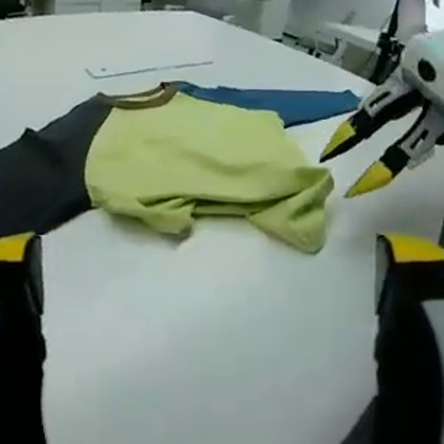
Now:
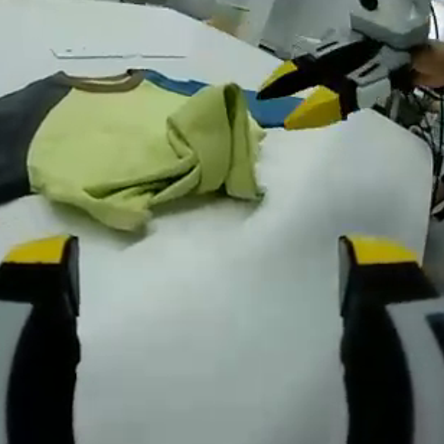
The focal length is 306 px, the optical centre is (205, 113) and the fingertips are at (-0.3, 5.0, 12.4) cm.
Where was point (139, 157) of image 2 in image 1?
[182, 166]
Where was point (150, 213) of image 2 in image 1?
[195, 216]
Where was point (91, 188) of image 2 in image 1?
[143, 198]
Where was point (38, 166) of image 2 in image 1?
[95, 183]
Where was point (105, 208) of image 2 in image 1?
[157, 215]
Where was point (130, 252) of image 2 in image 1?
[179, 254]
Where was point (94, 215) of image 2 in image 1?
[148, 222]
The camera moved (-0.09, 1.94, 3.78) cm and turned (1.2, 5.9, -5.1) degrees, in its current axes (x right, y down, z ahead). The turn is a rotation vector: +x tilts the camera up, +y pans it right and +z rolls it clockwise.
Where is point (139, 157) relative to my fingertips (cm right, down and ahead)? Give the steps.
Same point in image 1: (182, 166)
Lens distortion: small
Without the rotation = (182, 166) rotated by (-1.2, -5.9, 5.1) degrees = (145, 170)
Shift in y = 170 - 157 = 13 px
Pixels from centre = 170 - 113 = 57 px
Depth = (focal length * move down - pixels from centre * move ahead) / shift = (306 * 1.94 - 57 * 3.78) / 13 = (593.64 - 215.46) / 13 = 378.18 / 13 = 29.1 cm
Right of the camera ≈ -6.5 cm
Down from the camera ≈ 4.4 cm
From the fingertips = (right, down, depth) - fingertips = (-6.5, 4.4, 29.1) - (-0.3, 5.0, 12.4) = (-6.2, -0.6, 16.7) cm
Between the fingers? no
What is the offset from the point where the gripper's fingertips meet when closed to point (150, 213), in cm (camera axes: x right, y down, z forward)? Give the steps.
Same point in image 1: (195, 216)
Lens distortion: small
Without the rotation = (195, 216) rotated by (-1.2, -5.9, 5.1) degrees = (153, 222)
Shift in y = 222 - 213 = 9 px, too small to triangulate
Depth ≈ 22.1 cm
Right of the camera ≈ -4.2 cm
Down from the camera ≈ 7.6 cm
From the fingertips = (right, down, depth) - fingertips = (-4.2, 7.6, 22.1) - (-0.3, 5.0, 12.4) = (-3.9, 2.6, 9.7) cm
Between the fingers? no
